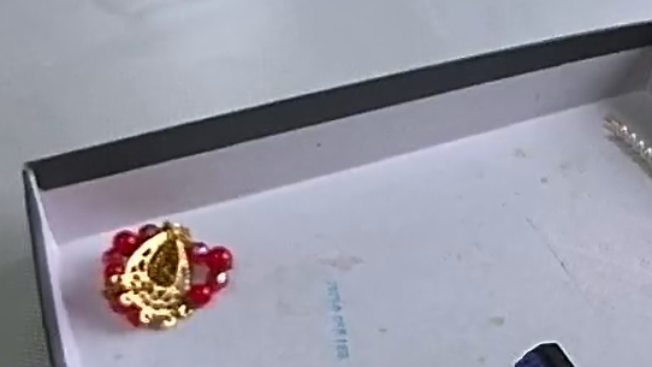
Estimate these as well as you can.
Q1. Is there a shallow dark box lid in this image?
A1. Yes.

Q2. Is there a red-and-gold brooch in view?
A2. Yes.

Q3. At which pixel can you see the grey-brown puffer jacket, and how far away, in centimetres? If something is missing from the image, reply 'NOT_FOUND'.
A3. NOT_FOUND

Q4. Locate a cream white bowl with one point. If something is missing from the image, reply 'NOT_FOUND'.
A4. NOT_FOUND

